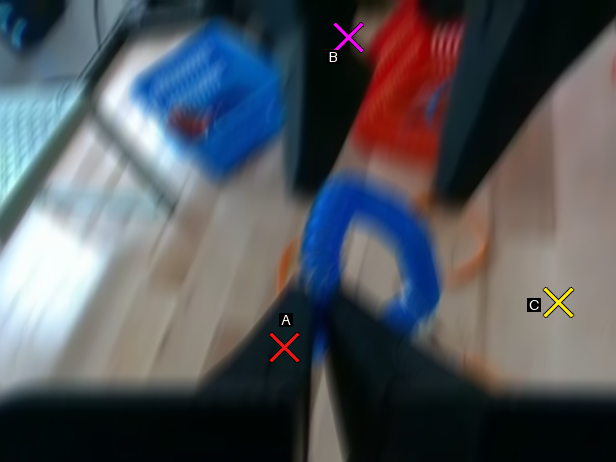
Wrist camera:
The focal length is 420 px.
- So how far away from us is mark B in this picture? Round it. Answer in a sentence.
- The camera is separated from mark B by 0.16m.
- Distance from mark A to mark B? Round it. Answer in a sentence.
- The segment joining mark B and mark A has a length of 0.13m.
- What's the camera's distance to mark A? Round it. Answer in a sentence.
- Along the camera's viewing axis, mark A is 0.07m out.
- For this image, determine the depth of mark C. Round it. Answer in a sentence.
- The picture puts mark C at a depth of 0.25m.
